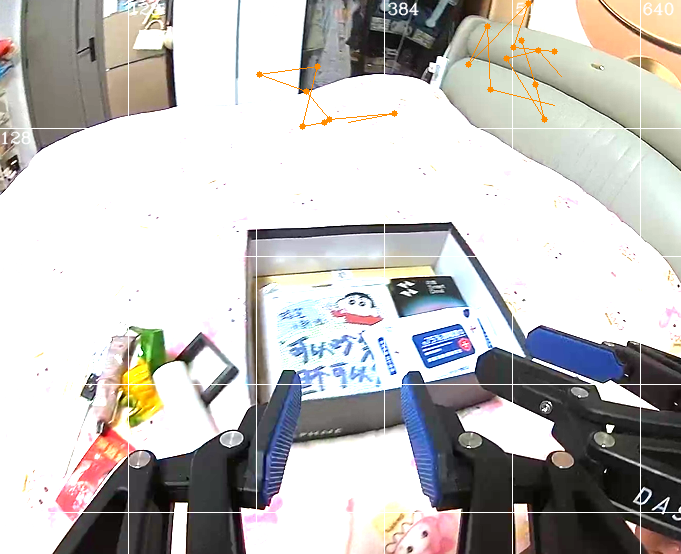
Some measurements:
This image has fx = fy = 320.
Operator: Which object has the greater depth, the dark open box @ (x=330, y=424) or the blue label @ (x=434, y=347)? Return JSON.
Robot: {"estimate": "blue label"}
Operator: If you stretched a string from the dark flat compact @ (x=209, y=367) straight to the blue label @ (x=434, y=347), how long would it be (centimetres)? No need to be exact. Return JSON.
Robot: {"estimate_cm": 27}
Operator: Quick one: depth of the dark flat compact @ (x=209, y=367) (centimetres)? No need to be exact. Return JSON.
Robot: {"estimate_cm": 35}
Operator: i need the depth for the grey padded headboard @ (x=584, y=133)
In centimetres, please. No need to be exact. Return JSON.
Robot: {"estimate_cm": 63}
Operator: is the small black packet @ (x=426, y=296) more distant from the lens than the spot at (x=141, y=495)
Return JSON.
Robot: {"estimate": true}
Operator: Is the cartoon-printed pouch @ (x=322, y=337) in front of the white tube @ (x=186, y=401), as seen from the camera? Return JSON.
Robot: {"estimate": false}
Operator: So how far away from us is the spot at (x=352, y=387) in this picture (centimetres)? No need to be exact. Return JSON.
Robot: {"estimate_cm": 33}
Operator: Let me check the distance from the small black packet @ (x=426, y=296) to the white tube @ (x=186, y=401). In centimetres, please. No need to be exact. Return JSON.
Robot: {"estimate_cm": 33}
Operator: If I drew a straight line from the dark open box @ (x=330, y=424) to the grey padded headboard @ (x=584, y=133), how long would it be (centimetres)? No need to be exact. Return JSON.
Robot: {"estimate_cm": 95}
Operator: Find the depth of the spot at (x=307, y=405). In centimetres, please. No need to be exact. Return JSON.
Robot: {"estimate_cm": 24}
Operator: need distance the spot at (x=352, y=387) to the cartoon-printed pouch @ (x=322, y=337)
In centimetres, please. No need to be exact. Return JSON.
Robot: {"estimate_cm": 7}
